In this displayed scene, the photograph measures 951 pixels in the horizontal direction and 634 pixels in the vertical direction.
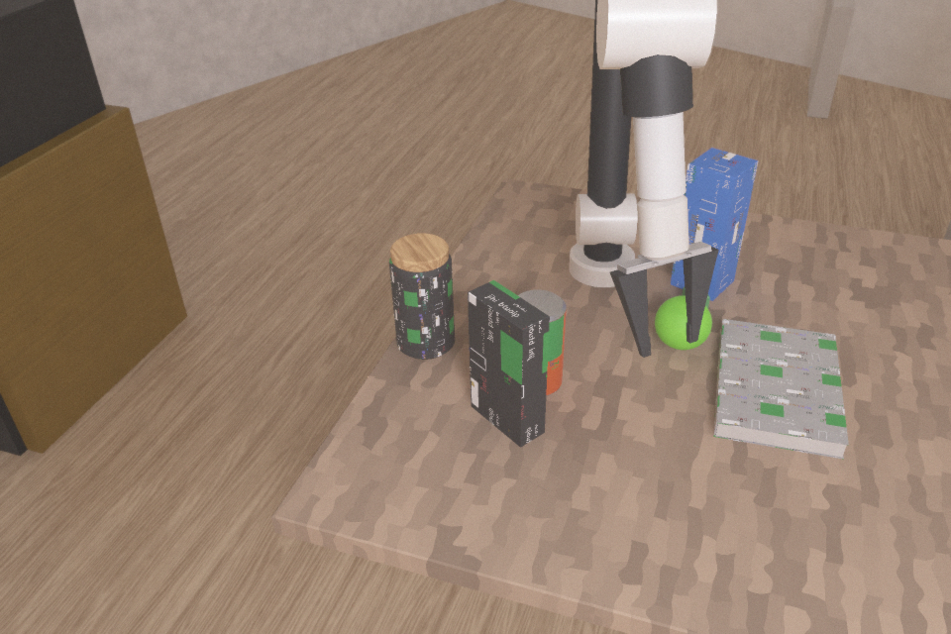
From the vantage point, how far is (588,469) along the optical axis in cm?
91.4

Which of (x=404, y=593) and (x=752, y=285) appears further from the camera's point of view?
(x=404, y=593)

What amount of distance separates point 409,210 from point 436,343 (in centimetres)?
206.4

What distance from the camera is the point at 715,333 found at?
1.11m

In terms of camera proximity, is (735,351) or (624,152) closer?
(735,351)

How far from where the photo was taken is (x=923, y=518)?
33.44 inches

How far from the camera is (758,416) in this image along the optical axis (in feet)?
3.10

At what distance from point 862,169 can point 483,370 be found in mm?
2864

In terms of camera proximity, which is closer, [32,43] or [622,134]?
[622,134]

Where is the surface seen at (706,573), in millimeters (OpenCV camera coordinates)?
(227, 251, 801)

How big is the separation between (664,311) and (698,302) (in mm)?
321

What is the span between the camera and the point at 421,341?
1051 mm

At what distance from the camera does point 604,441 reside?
37.36 inches

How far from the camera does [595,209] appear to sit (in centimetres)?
115.1

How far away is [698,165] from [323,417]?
136.3cm

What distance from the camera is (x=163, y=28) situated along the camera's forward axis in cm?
371.5

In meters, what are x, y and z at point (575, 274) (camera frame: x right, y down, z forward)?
(0.148, -0.063, 1.215)
